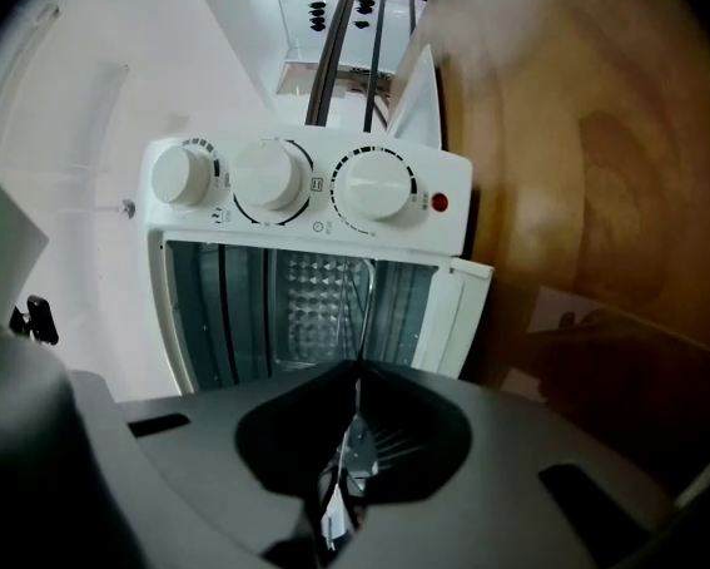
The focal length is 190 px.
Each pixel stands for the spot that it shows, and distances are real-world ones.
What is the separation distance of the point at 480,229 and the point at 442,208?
0.153 ft

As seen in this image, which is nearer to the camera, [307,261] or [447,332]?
[447,332]

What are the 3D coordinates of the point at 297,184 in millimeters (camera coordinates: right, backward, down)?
(-32, -91, -54)

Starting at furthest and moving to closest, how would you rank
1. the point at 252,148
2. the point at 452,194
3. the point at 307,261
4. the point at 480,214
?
1. the point at 307,261
2. the point at 480,214
3. the point at 452,194
4. the point at 252,148

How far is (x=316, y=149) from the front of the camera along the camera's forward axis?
3.59 inches

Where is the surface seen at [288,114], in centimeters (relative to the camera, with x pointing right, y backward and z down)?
(-115.1, -237.0, -285.0)

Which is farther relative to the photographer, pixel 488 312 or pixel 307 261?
pixel 307 261

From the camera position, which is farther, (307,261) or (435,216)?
(307,261)

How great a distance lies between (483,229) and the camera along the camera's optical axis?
12.3cm

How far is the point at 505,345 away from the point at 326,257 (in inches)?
12.03

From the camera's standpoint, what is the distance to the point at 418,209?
0.351 ft

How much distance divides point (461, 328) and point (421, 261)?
0.052m

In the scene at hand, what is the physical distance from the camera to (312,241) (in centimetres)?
10.8

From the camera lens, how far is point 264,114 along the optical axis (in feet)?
6.926

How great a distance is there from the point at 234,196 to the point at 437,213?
0.126 meters

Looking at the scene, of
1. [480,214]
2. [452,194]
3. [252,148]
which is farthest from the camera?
[480,214]

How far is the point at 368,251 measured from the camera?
11.4 cm

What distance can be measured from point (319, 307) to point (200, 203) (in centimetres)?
30.6

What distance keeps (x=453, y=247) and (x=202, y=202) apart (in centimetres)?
16.6

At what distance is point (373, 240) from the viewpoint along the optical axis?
11.0 centimetres

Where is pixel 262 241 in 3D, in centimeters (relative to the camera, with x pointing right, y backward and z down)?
(-5.7, -10.6, -2.6)

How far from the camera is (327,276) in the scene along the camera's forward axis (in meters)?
0.361

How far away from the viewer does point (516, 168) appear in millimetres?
86
